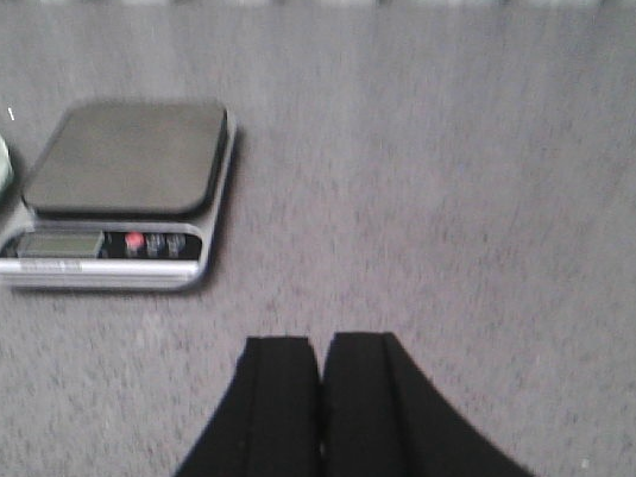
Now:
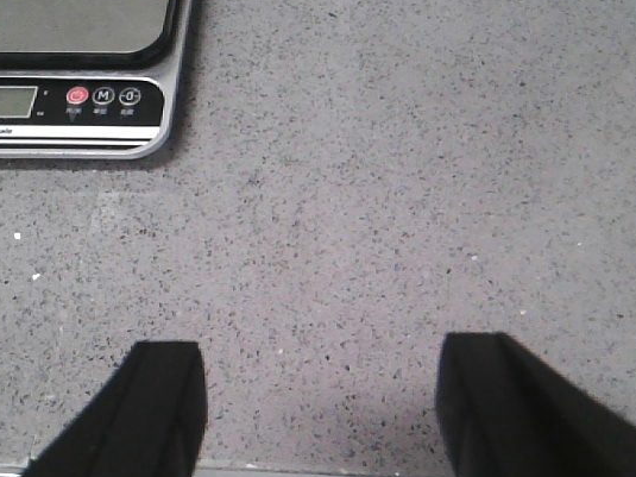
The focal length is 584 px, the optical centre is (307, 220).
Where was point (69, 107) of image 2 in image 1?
[127, 247]
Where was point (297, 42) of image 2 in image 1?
[307, 203]
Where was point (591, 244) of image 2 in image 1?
[548, 361]
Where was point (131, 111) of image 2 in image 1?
[176, 251]
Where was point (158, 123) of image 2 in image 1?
[197, 261]
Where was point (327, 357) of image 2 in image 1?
hidden
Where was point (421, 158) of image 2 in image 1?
[406, 291]
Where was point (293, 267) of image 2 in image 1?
hidden
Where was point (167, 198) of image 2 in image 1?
[199, 320]
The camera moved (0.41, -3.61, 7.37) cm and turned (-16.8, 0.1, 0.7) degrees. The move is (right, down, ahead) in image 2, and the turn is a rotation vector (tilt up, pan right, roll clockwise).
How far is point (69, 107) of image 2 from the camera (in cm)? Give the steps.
Match in image 1: (127, 247)
Lens distortion: small
Corrected for the turn = (127, 247) rotated by (16.8, -0.1, -0.7) degrees = (120, 75)
Parallax in x = 120 − 69 = 51 px
Pixels from centre = 120 − 307 = -187 px
Depth = (focal length × move right − pixels from centre × move ahead) / parallax = (584 × 0.41 − (-187) × 7.37) / 51 = (239.44 − (-1378.19)) / 51 = 1617.63 / 51 = 31.7 cm
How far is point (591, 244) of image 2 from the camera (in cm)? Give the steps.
Match in image 1: (548, 361)
Lens distortion: small
Corrected for the turn = (548, 361) rotated by (16.8, -0.1, -0.7) degrees = (541, 184)
Parallax in y = 184 − 244 = -60 px
Pixels from centre = 184 − 220 = -36 px
Depth = (focal length × move down − pixels from centre × move ahead) / parallax = (584 × (-3.61) − (-36) × 7.37) / (-60) = (-2108.24 − (-265.32)) / (-60) = -1842.92 / (-60) = 30.7 cm
